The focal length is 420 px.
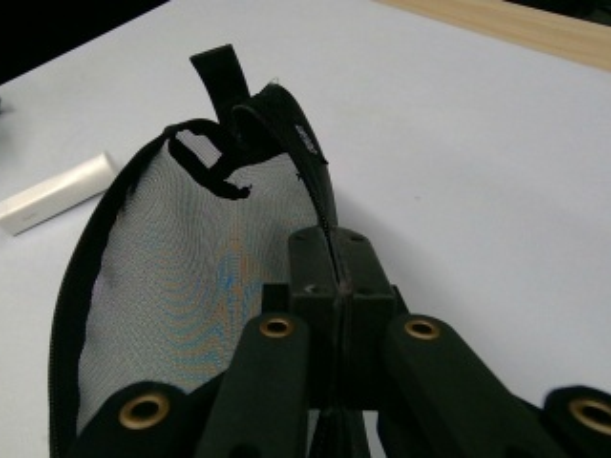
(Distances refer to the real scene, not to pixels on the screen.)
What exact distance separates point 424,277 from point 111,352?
156 mm

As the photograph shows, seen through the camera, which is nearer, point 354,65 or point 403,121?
point 403,121

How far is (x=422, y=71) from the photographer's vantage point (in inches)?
12.99

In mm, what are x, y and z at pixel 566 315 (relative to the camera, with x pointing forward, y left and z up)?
(201, -122, -41)

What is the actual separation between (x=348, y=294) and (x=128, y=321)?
13.3 centimetres

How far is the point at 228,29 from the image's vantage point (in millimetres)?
423

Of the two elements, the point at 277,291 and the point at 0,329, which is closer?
the point at 277,291

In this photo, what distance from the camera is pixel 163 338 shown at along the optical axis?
17.7 centimetres

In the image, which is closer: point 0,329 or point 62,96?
point 0,329

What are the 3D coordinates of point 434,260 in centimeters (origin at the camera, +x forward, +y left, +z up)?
(22.8, -6.9, -1.7)

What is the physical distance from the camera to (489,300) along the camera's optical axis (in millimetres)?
210

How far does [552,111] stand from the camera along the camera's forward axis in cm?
28.3

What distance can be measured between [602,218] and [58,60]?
0.525 meters

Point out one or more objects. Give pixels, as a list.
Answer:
- pouch [184, 266]

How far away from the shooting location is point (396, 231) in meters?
0.242

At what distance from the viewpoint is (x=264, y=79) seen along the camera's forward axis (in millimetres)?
357

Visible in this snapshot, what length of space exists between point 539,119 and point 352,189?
0.133 m

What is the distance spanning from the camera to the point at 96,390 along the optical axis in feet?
0.536
